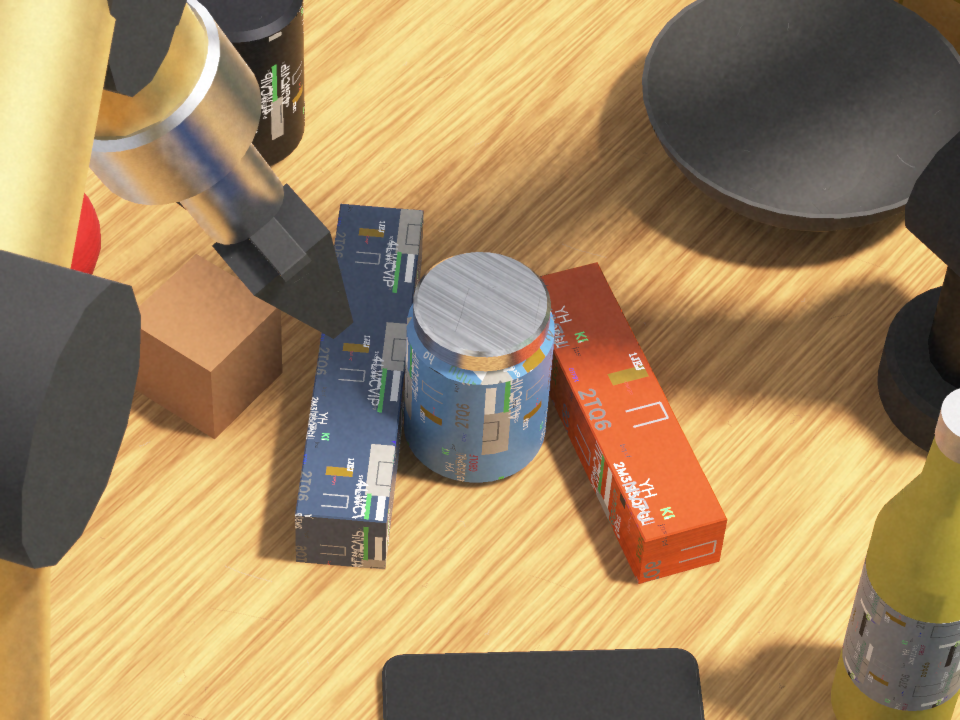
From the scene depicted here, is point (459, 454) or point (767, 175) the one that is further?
point (767, 175)

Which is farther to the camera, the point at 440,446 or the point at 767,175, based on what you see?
the point at 767,175

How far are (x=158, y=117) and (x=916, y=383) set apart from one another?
0.59 metres

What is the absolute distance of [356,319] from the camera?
1431 mm

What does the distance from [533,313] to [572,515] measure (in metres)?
0.12

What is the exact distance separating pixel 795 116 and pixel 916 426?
241mm

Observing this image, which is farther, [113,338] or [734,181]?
[734,181]

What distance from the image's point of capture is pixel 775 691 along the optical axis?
134.6 centimetres

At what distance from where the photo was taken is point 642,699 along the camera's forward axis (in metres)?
1.33

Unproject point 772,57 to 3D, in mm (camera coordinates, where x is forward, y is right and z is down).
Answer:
(1601, 172, -177)

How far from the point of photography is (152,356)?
55.64 inches

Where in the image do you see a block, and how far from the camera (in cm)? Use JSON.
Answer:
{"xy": [207, 346], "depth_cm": 139.6}

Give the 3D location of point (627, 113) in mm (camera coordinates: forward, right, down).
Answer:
(1591, 86, -144)

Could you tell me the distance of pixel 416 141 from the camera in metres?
1.57

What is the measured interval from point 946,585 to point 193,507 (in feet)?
1.32

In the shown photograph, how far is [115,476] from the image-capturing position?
4.634 feet

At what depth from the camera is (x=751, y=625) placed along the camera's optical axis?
137.0 centimetres

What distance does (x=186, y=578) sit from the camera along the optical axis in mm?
1374

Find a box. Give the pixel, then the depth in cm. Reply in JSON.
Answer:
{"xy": [360, 394], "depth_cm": 139.9}
